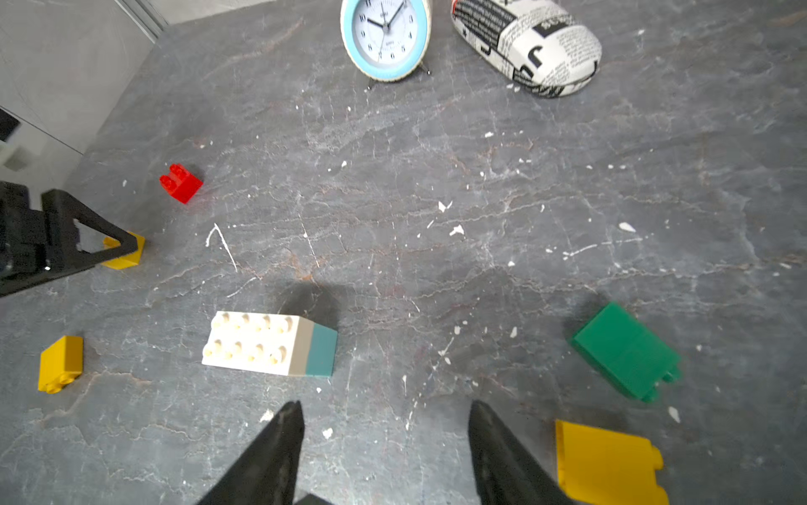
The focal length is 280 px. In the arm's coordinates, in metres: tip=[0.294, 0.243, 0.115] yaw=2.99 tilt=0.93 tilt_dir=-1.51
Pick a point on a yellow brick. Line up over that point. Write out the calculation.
Yellow brick: at (60, 358)
Where the gripper would land: (433, 404)
Gap right in the picture ≈ -0.362 m
Gap up in the picture ≈ 0.033 m
Picture right, in the arm's axes = (cos(yaw), sin(yaw)) = (cos(2.99), sin(2.99)) = (-0.989, 0.151)
Picture up, in the arm's axes = (-sin(yaw), cos(yaw)) = (-0.151, -0.989)
Move = gap right × picture right + gap up × picture up = -0.362 × (-0.989, 0.151) + 0.033 × (-0.151, -0.989) = (0.353, -0.087) m
Target = tip + move = (0.294, 0.243) + (0.353, -0.087) = (0.647, 0.156) m
Distance to move = √(0.353² + (-0.087)²) = 0.364 m
Lined up already (within 0.02 m)? 0.364 ≥ 0.02, so no
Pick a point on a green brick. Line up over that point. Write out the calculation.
Green brick: at (615, 342)
Where the gripper would land: (433, 404)
Gap right in the picture ≈ 0.107 m
Gap up in the picture ≈ 0.030 m
Picture right, in the arm's axes = (cos(yaw), sin(yaw)) = (cos(2.99), sin(2.99)) = (-0.989, 0.151)
Picture up, in the arm's axes = (-sin(yaw), cos(yaw)) = (-0.151, -0.989)
Move = gap right × picture right + gap up × picture up = 0.107 × (-0.989, 0.151) + 0.030 × (-0.151, -0.989) = (-0.110, -0.014) m
Target = tip + move = (0.294, 0.243) + (-0.110, -0.014) = (0.184, 0.229) m
Distance to move = √((-0.110)² + (-0.014)²) = 0.111 m
Lined up already (within 0.02 m)? 0.111 ≥ 0.02, so no
